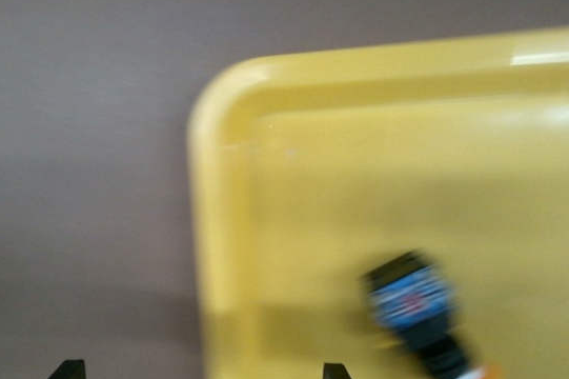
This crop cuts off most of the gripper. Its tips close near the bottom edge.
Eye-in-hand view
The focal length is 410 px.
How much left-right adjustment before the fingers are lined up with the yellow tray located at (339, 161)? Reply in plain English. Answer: It comes to 2.7 inches right.
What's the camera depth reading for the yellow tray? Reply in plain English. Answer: Maybe 8.7 inches.
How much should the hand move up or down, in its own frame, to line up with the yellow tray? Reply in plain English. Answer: The yellow tray is 3.4 inches up.
